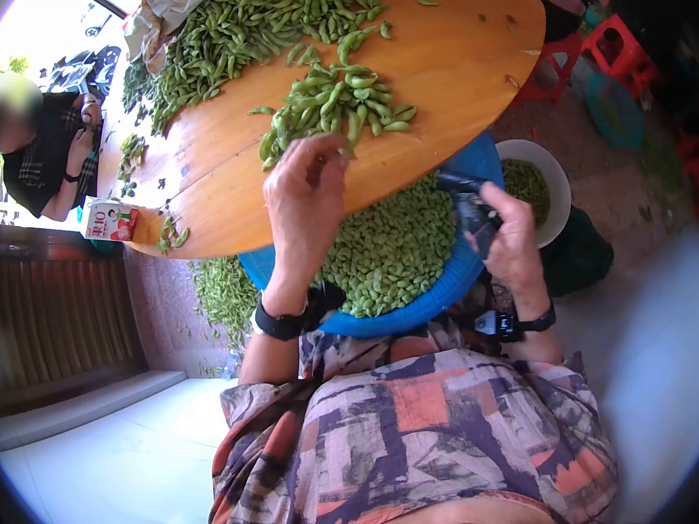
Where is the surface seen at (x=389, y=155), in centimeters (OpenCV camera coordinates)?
(4.4, -11.5, 27.2)

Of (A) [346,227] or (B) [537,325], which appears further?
(A) [346,227]

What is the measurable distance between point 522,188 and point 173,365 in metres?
1.835

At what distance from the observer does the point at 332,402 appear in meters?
0.255

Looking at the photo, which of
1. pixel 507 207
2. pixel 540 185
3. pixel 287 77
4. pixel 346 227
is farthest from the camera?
pixel 540 185

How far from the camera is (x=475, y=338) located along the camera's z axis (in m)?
0.335

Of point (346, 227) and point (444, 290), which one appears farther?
point (346, 227)

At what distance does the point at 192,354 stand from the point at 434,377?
136.0cm

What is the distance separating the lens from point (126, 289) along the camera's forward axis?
123.0 centimetres

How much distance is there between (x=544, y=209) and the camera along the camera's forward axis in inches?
25.84

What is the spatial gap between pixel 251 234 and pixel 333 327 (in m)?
0.179

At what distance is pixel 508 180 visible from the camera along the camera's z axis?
695mm

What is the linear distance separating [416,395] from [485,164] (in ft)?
0.999

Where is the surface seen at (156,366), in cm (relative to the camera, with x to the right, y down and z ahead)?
(-119.3, 67.2, 125.0)

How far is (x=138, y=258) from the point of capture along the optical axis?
128.6 cm

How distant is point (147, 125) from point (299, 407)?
1.854 ft

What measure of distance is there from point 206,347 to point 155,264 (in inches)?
22.41

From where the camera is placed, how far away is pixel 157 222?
34.5 centimetres

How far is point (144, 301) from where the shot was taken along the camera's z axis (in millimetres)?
1259

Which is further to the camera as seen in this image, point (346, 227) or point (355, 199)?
point (346, 227)

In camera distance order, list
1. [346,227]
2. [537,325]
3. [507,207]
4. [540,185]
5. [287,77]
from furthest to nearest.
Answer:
1. [540,185]
2. [346,227]
3. [287,77]
4. [537,325]
5. [507,207]

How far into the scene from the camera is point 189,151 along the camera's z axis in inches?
12.99

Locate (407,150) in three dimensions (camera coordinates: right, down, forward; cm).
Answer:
(6.4, -12.1, 27.0)
